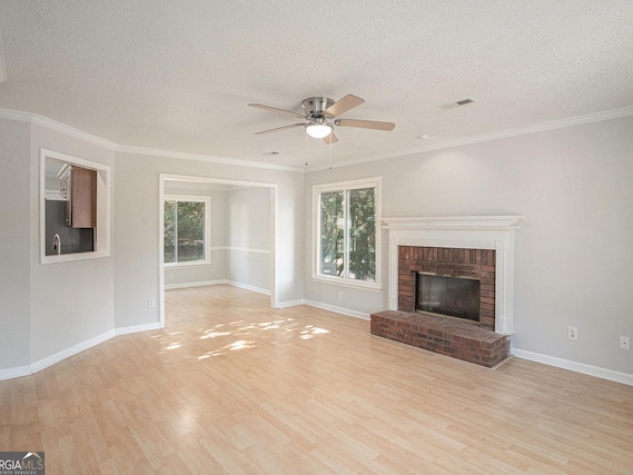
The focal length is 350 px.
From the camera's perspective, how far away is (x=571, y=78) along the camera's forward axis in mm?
2621

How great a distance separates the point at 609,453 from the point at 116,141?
5.94m

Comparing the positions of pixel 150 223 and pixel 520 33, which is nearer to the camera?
pixel 520 33

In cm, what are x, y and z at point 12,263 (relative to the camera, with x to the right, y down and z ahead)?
(-305, 26, 366)

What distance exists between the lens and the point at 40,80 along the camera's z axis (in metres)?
2.84

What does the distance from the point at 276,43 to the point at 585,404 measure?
376 cm

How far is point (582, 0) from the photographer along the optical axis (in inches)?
68.9

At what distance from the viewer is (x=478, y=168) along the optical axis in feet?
14.3

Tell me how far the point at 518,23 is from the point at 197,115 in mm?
2893

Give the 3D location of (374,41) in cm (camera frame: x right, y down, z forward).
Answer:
(36, -122, 218)

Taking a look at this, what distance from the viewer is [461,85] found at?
278 cm

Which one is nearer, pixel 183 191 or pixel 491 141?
pixel 491 141

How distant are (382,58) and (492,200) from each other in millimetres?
2657

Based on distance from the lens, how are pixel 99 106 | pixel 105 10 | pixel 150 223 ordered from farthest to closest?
pixel 150 223 > pixel 99 106 > pixel 105 10

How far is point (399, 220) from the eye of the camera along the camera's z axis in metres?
5.10

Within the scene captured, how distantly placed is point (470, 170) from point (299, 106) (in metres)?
2.46

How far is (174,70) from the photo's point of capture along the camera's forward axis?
2.62 m

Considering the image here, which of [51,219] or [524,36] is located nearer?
[524,36]

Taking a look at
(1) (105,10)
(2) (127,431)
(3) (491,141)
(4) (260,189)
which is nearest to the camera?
(1) (105,10)

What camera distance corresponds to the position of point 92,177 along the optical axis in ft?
15.7

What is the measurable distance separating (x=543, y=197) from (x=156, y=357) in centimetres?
480

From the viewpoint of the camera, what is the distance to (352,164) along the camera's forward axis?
19.5ft

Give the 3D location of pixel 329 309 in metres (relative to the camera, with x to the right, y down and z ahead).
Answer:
(0.26, 1.33, 6.44)
